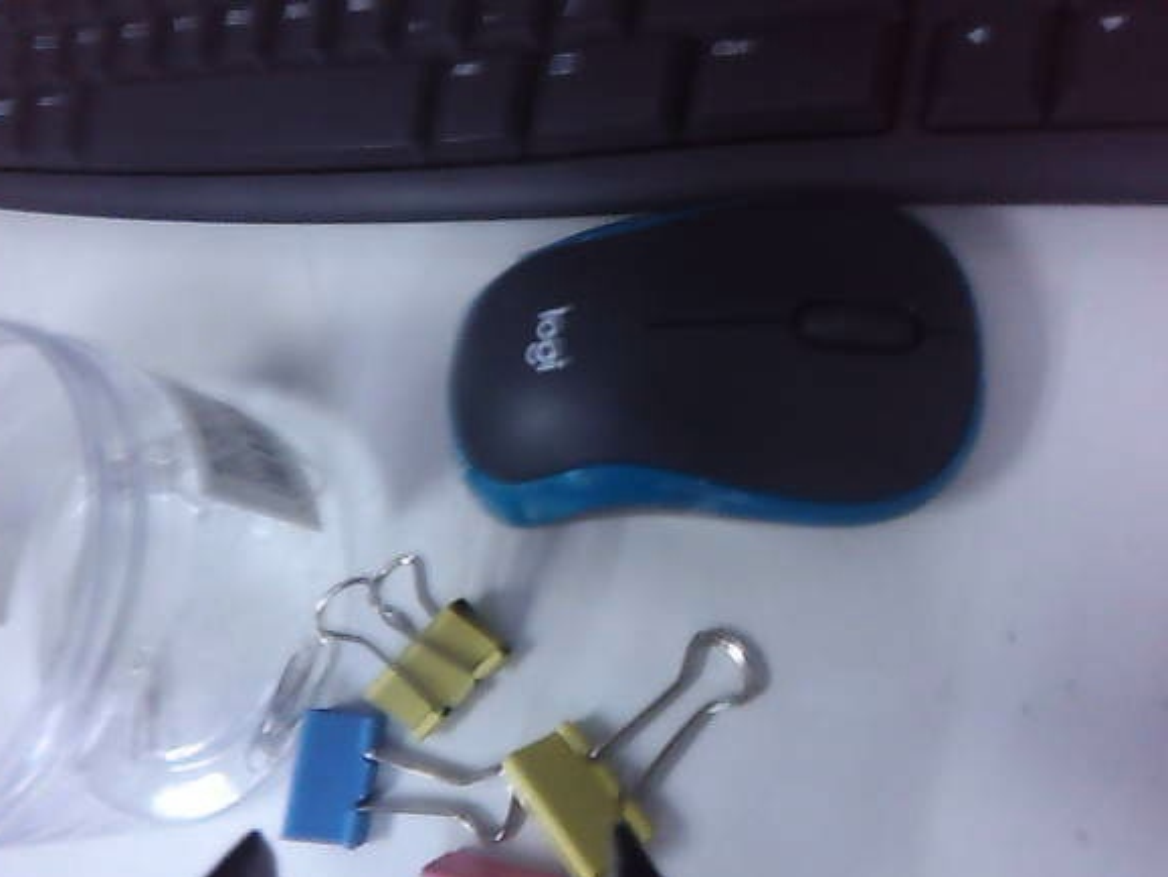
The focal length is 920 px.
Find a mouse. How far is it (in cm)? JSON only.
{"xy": [752, 362], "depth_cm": 14.6}
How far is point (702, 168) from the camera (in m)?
0.175
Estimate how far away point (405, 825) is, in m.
0.187
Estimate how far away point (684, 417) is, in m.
0.148
